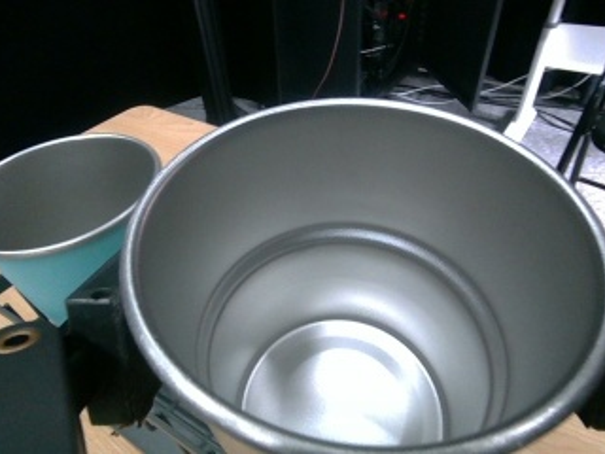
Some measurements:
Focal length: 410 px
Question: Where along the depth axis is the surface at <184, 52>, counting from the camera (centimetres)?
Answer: 155.4 cm.

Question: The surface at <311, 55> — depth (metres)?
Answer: 1.499 m.

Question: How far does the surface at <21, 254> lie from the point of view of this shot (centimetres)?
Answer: 14.8 cm.

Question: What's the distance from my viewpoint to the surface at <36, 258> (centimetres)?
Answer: 15.1 cm.

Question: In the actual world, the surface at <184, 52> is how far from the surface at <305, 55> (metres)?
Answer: 0.462 m.

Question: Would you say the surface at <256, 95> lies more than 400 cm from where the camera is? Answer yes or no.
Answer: No.

